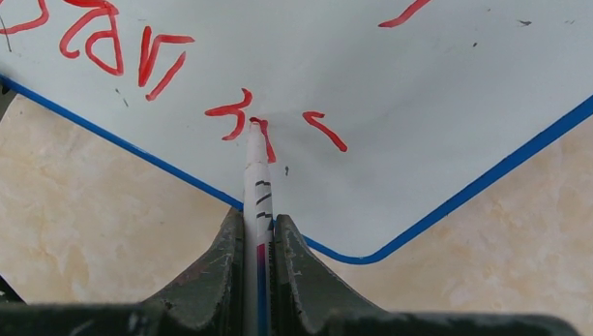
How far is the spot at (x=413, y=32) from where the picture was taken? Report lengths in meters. 0.14
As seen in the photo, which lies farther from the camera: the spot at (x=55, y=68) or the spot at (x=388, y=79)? spot at (x=55, y=68)
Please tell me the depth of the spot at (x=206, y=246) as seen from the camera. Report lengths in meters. 0.27
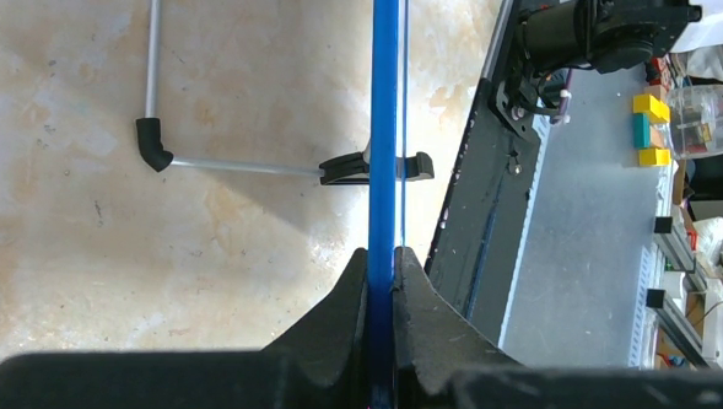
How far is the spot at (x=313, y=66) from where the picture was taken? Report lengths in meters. 0.33
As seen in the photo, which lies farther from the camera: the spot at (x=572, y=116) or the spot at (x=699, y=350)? spot at (x=699, y=350)
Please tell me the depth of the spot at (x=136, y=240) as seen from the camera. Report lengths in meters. 0.25
